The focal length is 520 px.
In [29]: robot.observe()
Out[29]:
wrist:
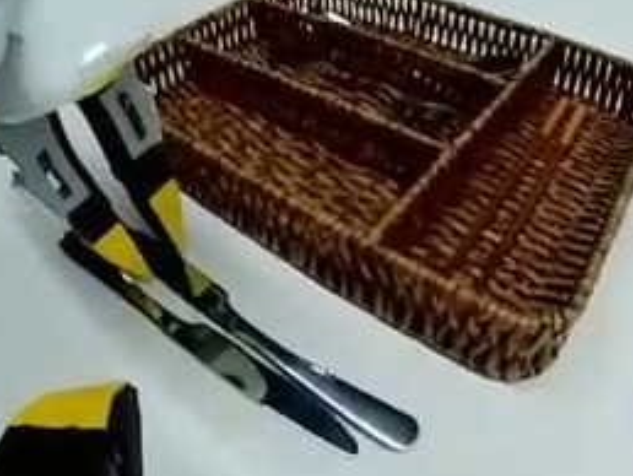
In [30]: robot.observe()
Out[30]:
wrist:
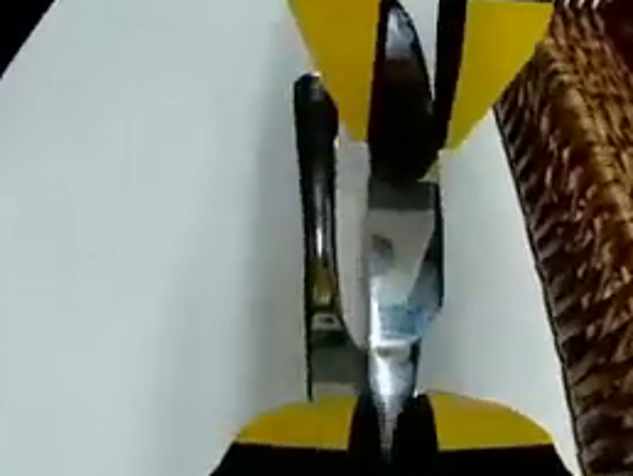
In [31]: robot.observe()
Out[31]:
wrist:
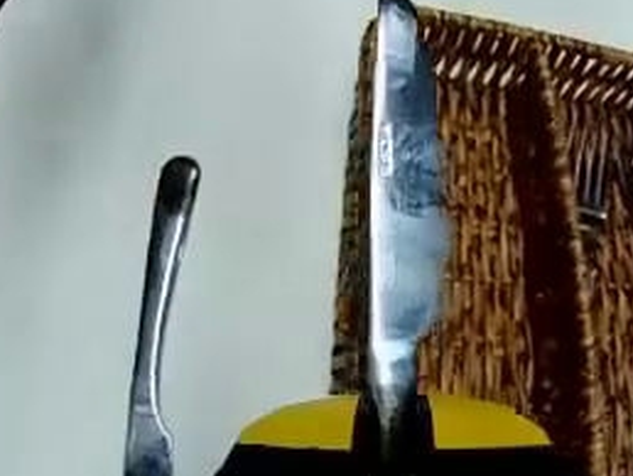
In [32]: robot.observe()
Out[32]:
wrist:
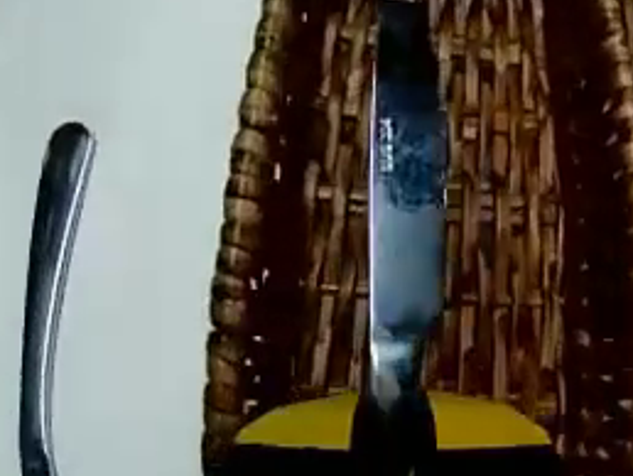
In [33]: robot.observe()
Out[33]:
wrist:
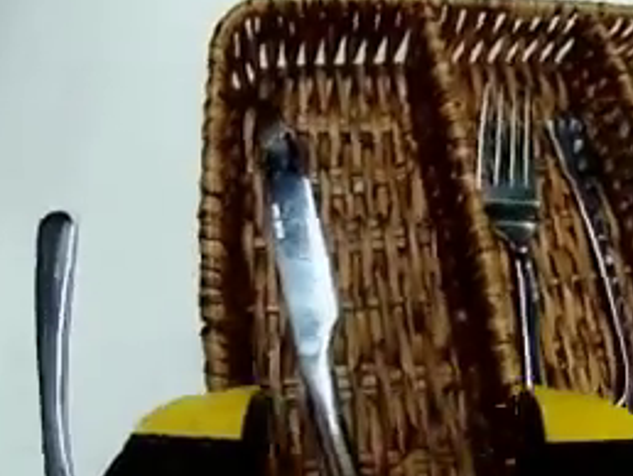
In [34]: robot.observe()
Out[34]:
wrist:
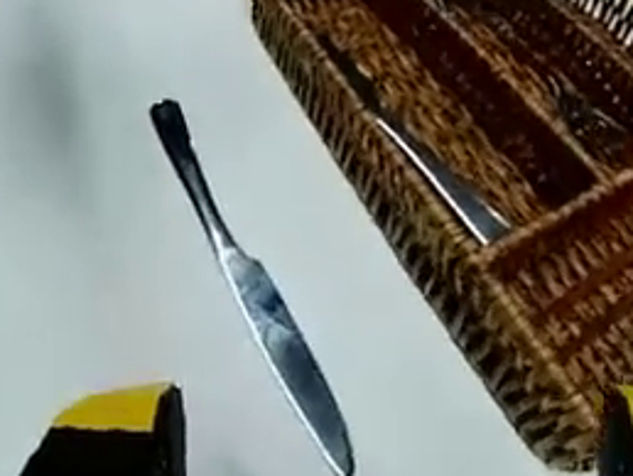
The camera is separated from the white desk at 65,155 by 28.1 cm.
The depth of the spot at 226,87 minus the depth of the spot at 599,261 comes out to 7.9 cm.
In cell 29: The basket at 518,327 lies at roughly 20.2 cm from the camera.
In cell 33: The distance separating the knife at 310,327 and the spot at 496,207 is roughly 9.1 cm.
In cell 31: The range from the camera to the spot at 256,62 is 27.3 cm.
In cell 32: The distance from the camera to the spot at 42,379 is 15.1 cm.
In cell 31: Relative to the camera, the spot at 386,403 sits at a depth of 11.6 cm.
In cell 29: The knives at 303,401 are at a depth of 24.4 cm.
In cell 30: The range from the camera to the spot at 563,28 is 23.7 cm.
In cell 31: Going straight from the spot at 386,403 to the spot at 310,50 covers 21.9 cm.
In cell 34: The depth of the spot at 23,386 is 20.8 cm.
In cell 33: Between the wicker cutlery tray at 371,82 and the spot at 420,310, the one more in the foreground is the spot at 420,310.
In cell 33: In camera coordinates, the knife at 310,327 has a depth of 18.4 cm.
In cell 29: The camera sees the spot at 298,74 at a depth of 41.4 cm.
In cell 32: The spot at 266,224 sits 10.9 cm from the camera.
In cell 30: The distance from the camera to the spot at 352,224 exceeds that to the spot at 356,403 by 2.5 cm.
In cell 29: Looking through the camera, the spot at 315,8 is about 48.4 cm away.
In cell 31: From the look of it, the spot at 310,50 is 27.9 cm from the camera.
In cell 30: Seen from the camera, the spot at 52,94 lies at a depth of 22.0 cm.
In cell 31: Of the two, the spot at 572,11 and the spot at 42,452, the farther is the spot at 572,11.
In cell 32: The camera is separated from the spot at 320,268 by 14.1 cm.
